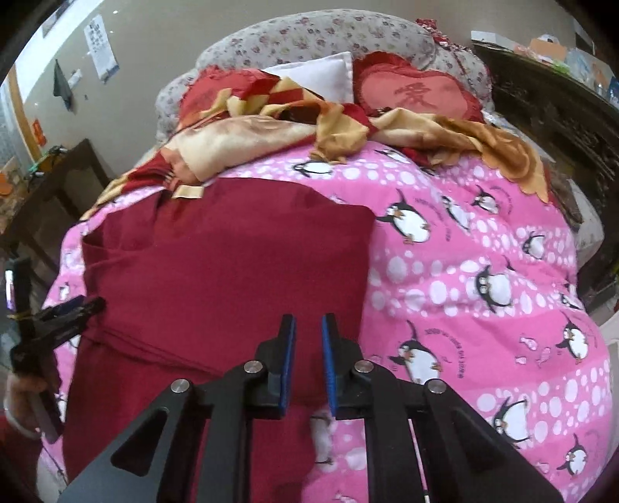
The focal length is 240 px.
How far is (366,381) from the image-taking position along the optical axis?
70mm

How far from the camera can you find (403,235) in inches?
8.16

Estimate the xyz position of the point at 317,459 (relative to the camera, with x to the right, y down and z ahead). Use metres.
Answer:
(0.006, 0.147, 0.130)

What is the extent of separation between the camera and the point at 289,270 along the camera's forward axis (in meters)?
0.178

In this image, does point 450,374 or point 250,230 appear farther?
point 250,230

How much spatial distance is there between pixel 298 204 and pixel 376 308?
116 mm

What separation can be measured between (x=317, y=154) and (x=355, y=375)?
26.8cm

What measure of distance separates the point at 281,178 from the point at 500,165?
1.091ft

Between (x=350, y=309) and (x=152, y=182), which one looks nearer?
(x=350, y=309)

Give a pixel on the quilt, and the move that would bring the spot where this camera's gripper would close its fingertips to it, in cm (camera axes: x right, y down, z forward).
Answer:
(483,279), offset (15.7, -1.9, 4.6)

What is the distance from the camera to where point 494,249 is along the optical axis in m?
0.244

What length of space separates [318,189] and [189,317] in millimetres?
176

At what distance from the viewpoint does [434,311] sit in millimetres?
192

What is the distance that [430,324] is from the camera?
0.621 ft

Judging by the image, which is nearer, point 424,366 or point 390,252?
point 424,366

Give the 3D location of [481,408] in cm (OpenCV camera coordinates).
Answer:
(13.9, 12.1, 12.7)

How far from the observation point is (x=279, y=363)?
7.7 cm

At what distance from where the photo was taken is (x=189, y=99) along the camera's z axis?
0.603m
